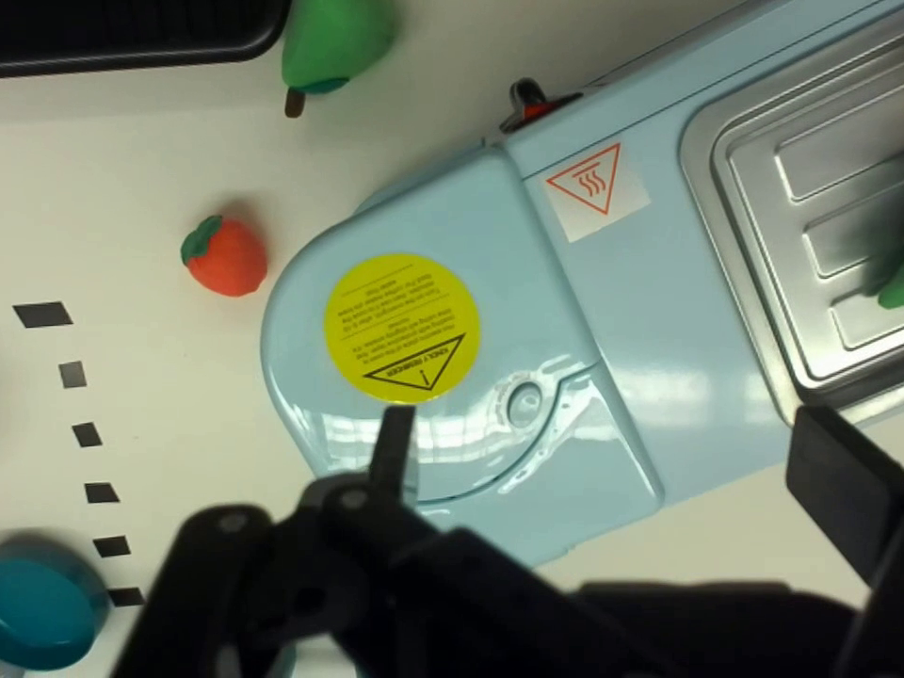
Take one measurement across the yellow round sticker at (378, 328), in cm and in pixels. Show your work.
Actual size ~ 6.4 cm
Opposite edges: (324, 328), (479, 328)
Size in the image = 479 - 324 = 155 px
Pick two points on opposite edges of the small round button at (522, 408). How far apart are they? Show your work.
Actual size ~ 2.0 cm
Opposite edges: (518, 426), (529, 381)
Size in the image = sqrt((529 - 518)**2 + (426 - 381)**2) = 46 px
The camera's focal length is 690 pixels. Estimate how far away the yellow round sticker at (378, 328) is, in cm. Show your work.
Distance from the camera = focal length * actual size / size in the image = 690 * 6.4 / 155 = 28.5 cm
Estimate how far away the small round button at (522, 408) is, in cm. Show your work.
Distance from the camera = focal length * actual size / size in the image = 690 * 2.0 / 46 = 30.0 cm
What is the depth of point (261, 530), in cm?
10.8
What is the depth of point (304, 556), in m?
0.112
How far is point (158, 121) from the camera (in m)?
0.460
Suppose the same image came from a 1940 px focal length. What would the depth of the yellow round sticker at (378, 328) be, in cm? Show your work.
Distance from the camera = focal length * actual size / size in the image = 1940 * 6.4 / 155 = 80.1 cm
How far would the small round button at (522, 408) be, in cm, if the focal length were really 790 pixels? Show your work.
Distance from the camera = focal length * actual size / size in the image = 790 * 2.0 / 46 = 34.3 cm
